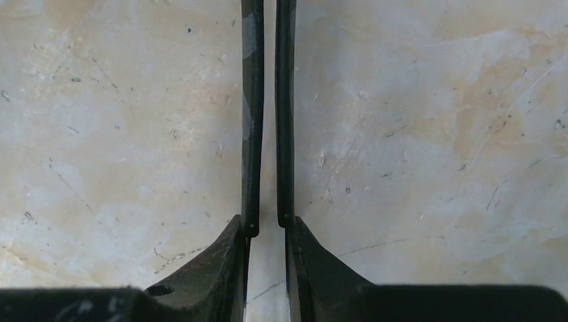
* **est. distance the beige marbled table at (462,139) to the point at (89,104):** 15.3 cm
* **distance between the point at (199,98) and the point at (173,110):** 1.2 cm
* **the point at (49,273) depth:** 15.6 cm
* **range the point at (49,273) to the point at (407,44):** 18.4 cm
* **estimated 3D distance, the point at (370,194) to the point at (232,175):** 6.0 cm
